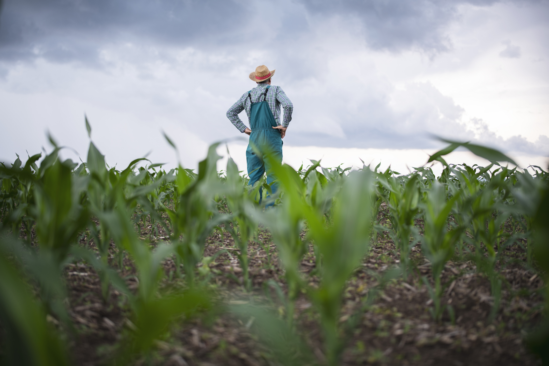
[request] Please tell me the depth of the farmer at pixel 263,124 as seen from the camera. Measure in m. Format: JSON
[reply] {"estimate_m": 4.40}
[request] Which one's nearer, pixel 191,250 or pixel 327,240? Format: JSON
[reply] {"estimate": "pixel 327,240"}
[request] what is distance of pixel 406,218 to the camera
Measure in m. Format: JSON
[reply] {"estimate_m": 2.13}
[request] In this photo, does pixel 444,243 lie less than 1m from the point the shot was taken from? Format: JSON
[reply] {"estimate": false}
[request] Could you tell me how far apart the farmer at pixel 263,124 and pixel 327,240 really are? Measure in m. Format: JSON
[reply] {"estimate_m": 3.13}
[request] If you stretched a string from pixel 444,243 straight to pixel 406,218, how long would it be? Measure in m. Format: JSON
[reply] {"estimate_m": 0.27}
